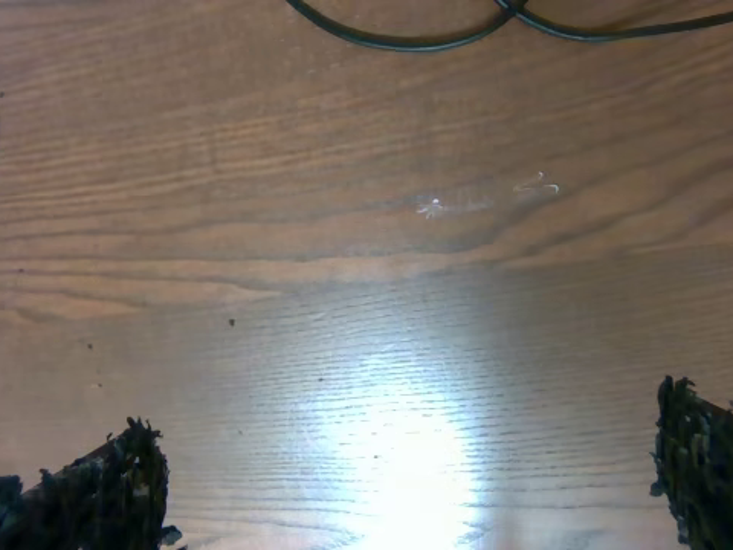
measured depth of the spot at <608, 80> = 26.5 cm
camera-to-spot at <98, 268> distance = 35.8 cm
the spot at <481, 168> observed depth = 28.9 cm
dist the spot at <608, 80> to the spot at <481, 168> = 8.3 cm
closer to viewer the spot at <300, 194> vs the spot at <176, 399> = the spot at <300, 194>
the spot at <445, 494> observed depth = 33.5 cm
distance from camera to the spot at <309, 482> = 35.6 cm
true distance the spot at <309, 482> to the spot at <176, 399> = 11.3 cm
